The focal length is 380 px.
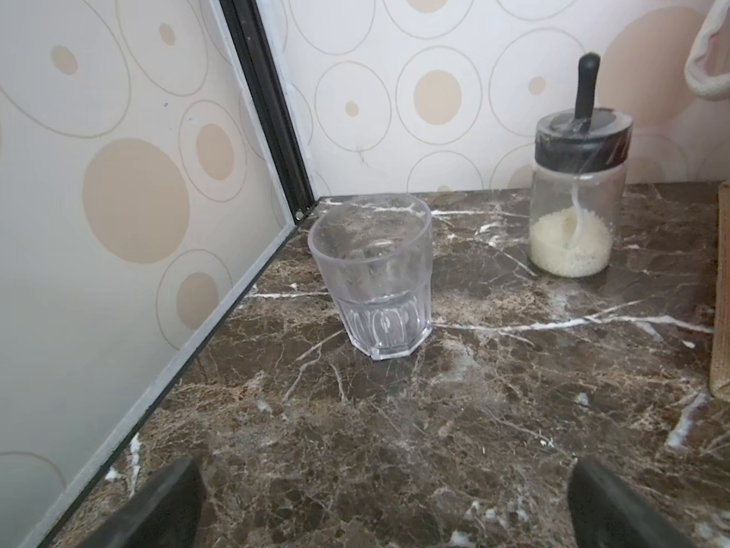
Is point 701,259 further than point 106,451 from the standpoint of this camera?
No

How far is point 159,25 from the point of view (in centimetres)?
36.9

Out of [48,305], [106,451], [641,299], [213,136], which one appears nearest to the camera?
[641,299]

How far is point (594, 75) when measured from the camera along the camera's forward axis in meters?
0.24

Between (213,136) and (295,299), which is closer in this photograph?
(295,299)

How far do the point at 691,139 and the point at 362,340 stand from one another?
0.42 meters

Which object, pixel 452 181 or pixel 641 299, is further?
pixel 452 181

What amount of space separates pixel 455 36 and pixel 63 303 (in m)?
0.43

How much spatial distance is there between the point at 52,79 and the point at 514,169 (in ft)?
1.48

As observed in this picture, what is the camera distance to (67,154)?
300 millimetres

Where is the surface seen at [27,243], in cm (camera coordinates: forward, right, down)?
(27.8, -23.5, -2.1)

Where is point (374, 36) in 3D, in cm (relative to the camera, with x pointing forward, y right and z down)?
(43.1, 1.2, -25.8)

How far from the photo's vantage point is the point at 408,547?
0.607ft

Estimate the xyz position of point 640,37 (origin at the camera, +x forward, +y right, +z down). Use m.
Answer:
(0.355, 0.276, -0.221)

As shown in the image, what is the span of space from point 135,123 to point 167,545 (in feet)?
1.18

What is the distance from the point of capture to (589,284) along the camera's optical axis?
0.29m

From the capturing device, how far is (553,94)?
0.41m

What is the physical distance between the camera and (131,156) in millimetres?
348

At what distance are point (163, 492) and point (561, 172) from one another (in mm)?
274

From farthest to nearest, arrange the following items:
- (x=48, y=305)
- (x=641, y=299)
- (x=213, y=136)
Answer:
(x=213, y=136) → (x=48, y=305) → (x=641, y=299)

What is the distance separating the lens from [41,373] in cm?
28.9

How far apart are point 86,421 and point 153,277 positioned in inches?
4.78

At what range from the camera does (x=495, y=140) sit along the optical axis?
45.2 centimetres
